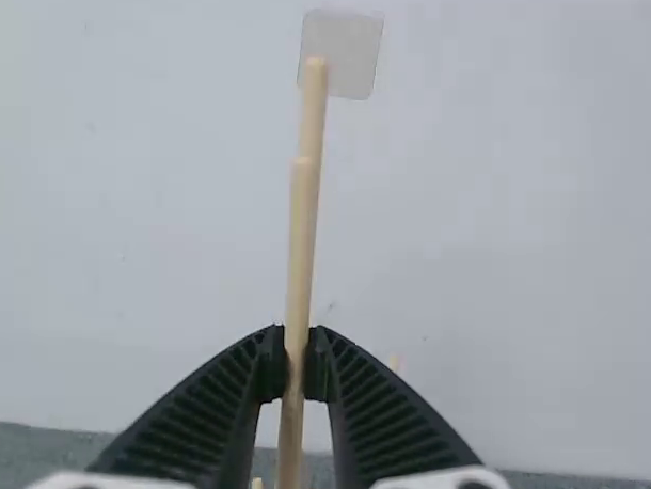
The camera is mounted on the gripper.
What distance separates the point at x=126, y=226 from the point at x=278, y=168 (mm)? In the real scene, the point at x=126, y=226 and the point at x=278, y=168 are separated by 141 mm, point to point.
Between the point at x=517, y=147 and the point at x=144, y=468, how far is it (mm)? The distance from the point at x=144, y=468 to the point at x=517, y=147 is 360 mm.
what is distance of the point at x=495, y=90 to the camera
Give it in mm. Relative to the camera, the point at x=495, y=90 sits at a depth of 356 mm.
What's the camera depth reading for the point at x=517, y=147 (mm)? The distance between the lens and the point at x=517, y=147 is 371 mm.
Find the distance between the point at x=495, y=90 and the point at x=44, y=320. Give it in mm. Going straight from the point at x=495, y=90 to the point at x=44, y=320 covers 438 mm.
